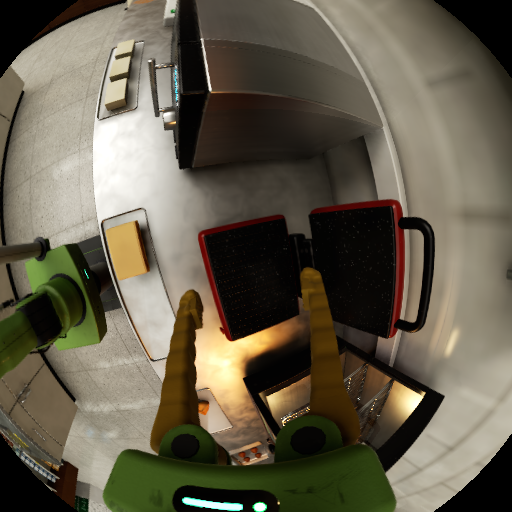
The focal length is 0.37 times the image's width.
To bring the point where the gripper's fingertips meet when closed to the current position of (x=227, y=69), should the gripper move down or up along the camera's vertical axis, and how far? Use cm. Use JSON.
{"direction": "up", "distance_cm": 25.9}

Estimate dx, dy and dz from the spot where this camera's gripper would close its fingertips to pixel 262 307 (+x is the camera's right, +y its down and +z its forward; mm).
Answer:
(22, 98, 294)

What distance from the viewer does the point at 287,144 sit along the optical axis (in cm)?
36.5

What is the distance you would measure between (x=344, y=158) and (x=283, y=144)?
0.803 ft

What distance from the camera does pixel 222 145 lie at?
31.2 centimetres

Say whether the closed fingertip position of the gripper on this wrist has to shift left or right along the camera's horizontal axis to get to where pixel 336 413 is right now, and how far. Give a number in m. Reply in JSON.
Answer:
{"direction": "right", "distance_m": 0.029}

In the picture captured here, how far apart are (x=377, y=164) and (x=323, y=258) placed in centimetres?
27.5

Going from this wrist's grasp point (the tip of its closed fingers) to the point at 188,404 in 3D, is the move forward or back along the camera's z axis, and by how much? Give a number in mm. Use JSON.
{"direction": "back", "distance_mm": 118}

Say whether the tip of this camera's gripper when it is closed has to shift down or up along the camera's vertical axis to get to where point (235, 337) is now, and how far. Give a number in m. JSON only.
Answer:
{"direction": "down", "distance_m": 0.175}

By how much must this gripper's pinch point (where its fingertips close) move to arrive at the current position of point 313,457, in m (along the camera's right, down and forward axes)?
(0.016, 0.006, -0.150)

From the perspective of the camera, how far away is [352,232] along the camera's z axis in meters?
0.336

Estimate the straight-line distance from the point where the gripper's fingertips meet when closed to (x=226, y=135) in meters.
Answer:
0.263

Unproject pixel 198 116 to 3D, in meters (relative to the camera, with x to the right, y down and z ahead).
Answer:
(-0.076, -0.185, 0.193)

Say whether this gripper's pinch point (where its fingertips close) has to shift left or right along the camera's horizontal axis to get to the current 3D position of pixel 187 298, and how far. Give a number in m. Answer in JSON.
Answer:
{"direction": "left", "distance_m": 0.054}

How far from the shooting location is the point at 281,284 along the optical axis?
1.552 ft

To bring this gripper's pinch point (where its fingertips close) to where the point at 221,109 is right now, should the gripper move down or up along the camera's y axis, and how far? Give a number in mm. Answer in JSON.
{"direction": "up", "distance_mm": 222}

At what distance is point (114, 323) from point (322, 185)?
63.51 inches

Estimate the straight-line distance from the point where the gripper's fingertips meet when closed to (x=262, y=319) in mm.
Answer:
327

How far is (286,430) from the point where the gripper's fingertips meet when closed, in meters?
0.136

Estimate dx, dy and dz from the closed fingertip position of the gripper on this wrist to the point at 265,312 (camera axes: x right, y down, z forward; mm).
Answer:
(30, 113, 299)
